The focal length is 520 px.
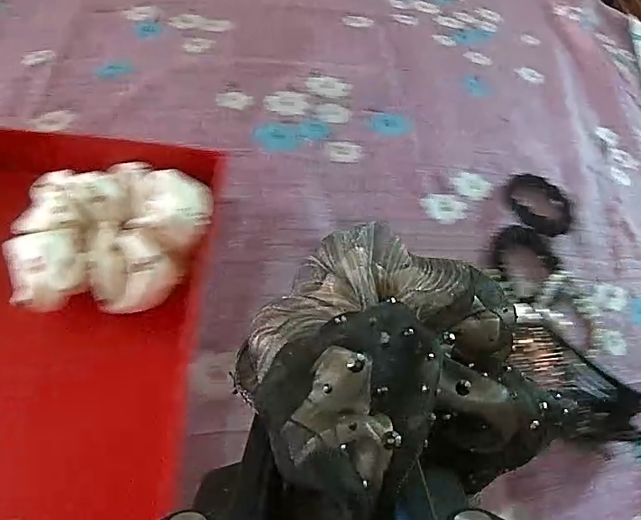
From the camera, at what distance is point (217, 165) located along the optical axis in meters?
0.247

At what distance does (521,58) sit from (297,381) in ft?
1.486

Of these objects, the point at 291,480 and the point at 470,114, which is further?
the point at 470,114

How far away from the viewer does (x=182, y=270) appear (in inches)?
8.87

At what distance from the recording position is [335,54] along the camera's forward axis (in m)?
0.375

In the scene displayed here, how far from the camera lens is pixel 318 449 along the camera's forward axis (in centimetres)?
8.5

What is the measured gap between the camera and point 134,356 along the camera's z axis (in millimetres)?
218

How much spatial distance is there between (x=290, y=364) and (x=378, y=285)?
38 millimetres

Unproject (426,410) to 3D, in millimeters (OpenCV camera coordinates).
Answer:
(20, 28, 92)

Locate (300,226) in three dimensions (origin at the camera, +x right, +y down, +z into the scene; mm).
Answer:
(-11, -18, 280)

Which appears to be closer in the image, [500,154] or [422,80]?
[500,154]

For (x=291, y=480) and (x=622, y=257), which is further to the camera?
(x=622, y=257)

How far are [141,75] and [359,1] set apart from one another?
21.9 centimetres

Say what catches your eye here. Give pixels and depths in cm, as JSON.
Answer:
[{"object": "dark hair clip", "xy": [580, 369], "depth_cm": 22.8}, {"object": "white scrunchie", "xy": [108, 244], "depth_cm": 21.6}]

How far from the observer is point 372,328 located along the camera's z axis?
0.102 meters

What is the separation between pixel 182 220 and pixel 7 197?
11.4 cm

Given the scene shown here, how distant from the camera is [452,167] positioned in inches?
13.10

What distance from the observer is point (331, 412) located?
0.292 feet
